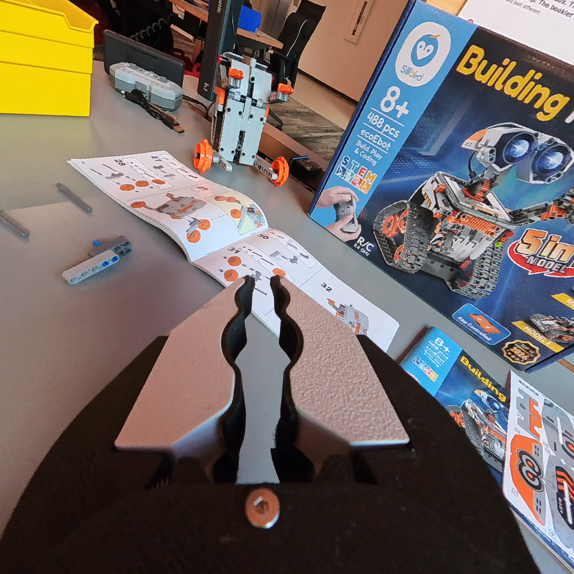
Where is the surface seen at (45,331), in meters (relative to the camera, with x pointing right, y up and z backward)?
(-0.150, -0.028, -0.169)

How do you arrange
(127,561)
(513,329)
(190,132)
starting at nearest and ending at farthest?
(127,561), (513,329), (190,132)

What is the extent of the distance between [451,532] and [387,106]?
1.182 feet

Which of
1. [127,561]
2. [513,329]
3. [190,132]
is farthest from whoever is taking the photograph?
[190,132]

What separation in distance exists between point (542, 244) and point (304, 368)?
316 mm

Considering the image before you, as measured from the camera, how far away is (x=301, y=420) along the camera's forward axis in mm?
68

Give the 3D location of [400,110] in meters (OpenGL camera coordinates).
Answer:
(0.111, 0.176, -0.315)

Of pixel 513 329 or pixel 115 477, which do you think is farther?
pixel 513 329

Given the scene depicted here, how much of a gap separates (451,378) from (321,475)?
272mm

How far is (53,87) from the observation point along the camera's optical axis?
33.0cm

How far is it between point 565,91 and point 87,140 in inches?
18.16

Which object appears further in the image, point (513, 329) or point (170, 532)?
point (513, 329)

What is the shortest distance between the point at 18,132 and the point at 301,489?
1.415 ft

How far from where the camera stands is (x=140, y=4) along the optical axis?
7.071 feet

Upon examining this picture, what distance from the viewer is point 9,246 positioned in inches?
7.92

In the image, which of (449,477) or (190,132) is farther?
(190,132)

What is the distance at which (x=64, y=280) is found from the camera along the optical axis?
0.654 ft

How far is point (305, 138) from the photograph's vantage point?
11.354 feet

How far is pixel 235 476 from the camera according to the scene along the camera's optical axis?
15.4 cm

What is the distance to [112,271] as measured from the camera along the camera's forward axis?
0.222 m

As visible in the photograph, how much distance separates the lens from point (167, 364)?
0.081m

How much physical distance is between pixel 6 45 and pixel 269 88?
0.911 feet

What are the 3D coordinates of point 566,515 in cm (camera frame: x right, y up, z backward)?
(20.5, -17.0, -22.2)
